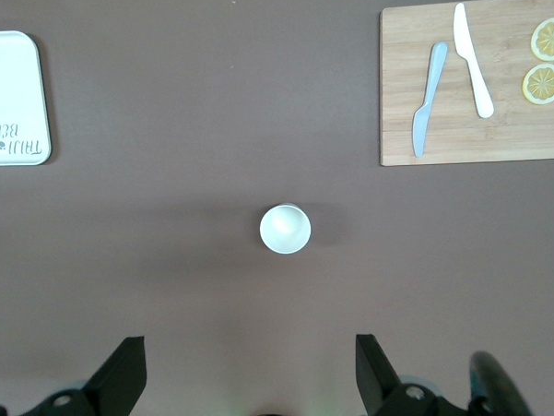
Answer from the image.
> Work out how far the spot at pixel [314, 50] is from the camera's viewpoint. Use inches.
22.4 inches.
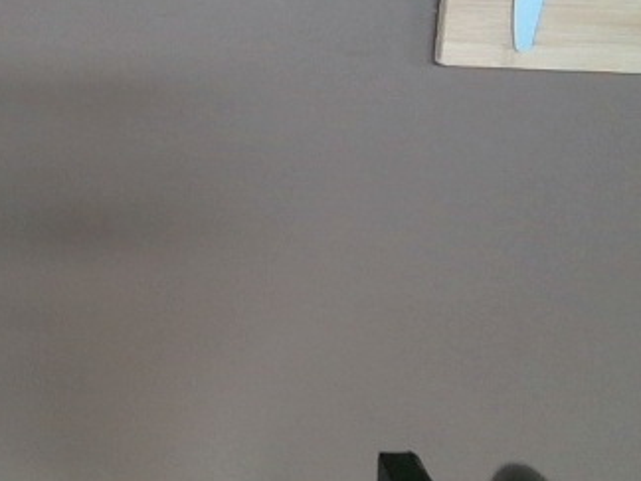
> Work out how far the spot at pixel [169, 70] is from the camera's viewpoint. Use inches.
21.5 inches.
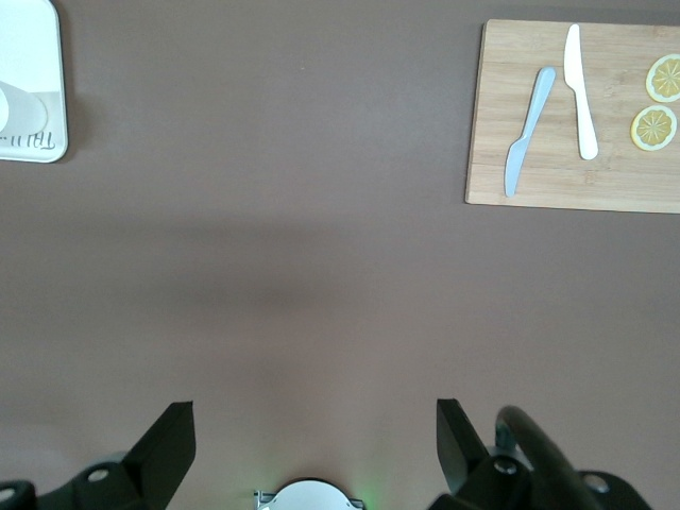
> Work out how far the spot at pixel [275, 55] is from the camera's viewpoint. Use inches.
21.8 inches.
